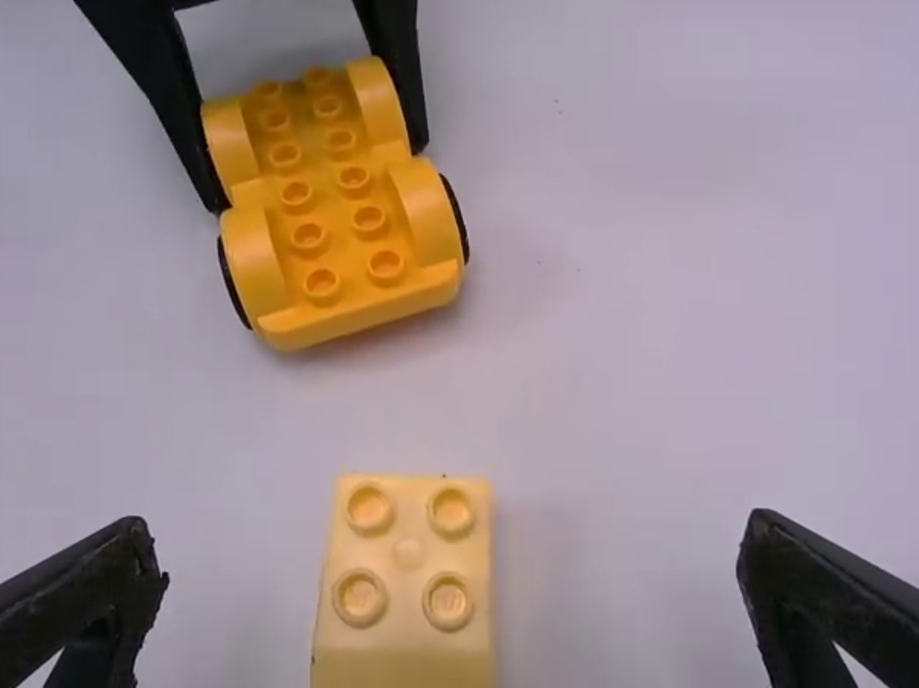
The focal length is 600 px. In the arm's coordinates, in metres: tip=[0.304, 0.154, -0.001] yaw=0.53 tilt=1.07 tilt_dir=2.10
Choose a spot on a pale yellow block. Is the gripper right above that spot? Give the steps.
Pale yellow block: at (406, 595)
Spot straight below the gripper: (449, 574)
Gap right in the picture ≈ -0.006 m
Gap up in the picture ≈ -0.003 m
Picture right, in the arm's axes = (cos(yaw), sin(yaw)) = (cos(0.53), sin(0.53)) = (0.863, 0.506)
Picture up, in the arm's axes = (-sin(yaw), cos(yaw)) = (-0.506, 0.863)
Move = gap right × picture right + gap up × picture up = -0.006 × (0.863, 0.506) + (-0.003) × (-0.506, 0.863) = (-0.004, -0.006) m
Target = tip + move = (0.304, 0.154) + (-0.004, -0.006) = (0.300, 0.148) m
Distance to move = √((-0.004)² + (-0.006)²) = 0.007 m
Lined up (within 0.02 m)? 0.007 < 0.02, so yes
